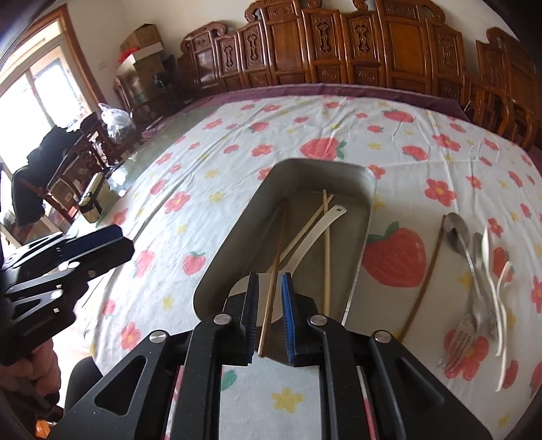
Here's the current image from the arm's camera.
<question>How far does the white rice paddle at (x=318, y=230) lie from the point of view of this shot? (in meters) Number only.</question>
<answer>0.208</answer>
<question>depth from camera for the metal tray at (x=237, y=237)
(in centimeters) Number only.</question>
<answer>20.5</answer>
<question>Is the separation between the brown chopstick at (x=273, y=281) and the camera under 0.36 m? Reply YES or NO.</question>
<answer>YES</answer>
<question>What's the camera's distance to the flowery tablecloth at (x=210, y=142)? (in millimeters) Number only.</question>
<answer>470</answer>
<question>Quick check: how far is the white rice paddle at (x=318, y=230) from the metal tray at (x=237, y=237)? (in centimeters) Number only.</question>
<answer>8.2</answer>
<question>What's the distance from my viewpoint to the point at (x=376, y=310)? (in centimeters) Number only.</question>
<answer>16.6</answer>
